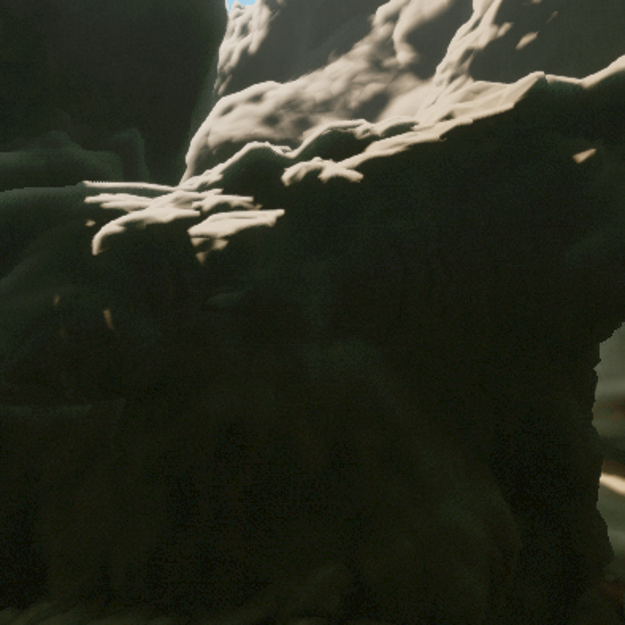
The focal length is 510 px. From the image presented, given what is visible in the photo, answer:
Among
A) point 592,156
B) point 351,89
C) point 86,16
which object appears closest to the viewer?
point 592,156

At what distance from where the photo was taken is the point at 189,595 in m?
9.52

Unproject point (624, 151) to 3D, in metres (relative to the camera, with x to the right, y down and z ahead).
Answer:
(9.15, -4.67, 15.48)

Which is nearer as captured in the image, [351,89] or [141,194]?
[141,194]

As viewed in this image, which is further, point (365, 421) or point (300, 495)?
point (365, 421)

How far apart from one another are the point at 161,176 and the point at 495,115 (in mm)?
33765

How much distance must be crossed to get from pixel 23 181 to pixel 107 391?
676 inches

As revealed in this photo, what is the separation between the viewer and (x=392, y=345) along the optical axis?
14.9 metres

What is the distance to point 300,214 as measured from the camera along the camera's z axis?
14.2 metres

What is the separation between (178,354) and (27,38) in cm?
3184

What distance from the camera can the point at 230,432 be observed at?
10.9m

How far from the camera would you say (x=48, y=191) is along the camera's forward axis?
1433cm

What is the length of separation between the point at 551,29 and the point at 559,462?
52.3 meters

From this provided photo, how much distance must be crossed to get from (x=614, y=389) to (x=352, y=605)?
95.6ft

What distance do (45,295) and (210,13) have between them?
3895 centimetres

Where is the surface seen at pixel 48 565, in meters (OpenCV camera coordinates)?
(-5.92, 5.68, 10.87)

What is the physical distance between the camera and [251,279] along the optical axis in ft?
42.7

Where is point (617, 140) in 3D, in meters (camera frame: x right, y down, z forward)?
(8.70, -4.85, 15.05)

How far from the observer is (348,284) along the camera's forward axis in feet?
51.2

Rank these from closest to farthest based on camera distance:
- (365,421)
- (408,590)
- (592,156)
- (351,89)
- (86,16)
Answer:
1. (408,590)
2. (365,421)
3. (592,156)
4. (86,16)
5. (351,89)

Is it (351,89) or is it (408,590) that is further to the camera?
(351,89)

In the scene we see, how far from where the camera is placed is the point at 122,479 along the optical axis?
10743 millimetres

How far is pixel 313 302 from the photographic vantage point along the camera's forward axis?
14852 millimetres
